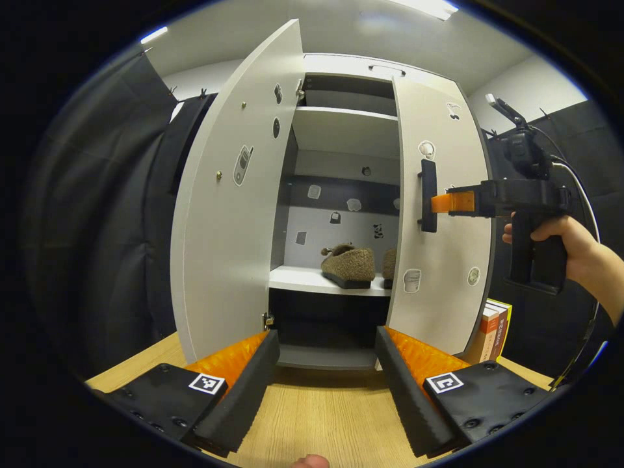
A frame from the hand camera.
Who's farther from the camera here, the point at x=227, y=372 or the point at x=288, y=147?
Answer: The point at x=288, y=147
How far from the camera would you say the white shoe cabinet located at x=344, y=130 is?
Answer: ~52.0cm
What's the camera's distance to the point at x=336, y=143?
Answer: ~61.5cm
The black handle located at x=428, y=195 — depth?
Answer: ~32.6cm
